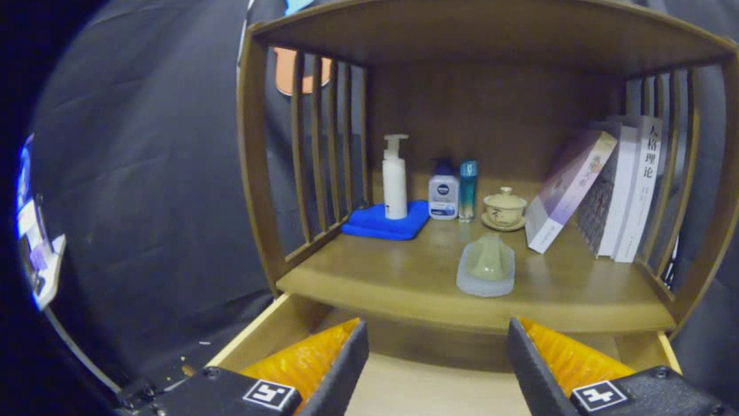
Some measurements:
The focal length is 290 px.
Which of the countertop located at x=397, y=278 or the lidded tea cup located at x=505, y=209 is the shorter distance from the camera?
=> the countertop
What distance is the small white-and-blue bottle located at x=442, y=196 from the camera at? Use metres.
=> 0.545 m
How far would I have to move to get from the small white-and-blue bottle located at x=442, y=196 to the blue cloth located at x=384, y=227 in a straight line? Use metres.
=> 0.138 m
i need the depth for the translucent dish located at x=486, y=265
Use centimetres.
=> 30.3 cm
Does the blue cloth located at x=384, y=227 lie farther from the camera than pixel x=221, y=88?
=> nope
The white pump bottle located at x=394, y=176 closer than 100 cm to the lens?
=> yep
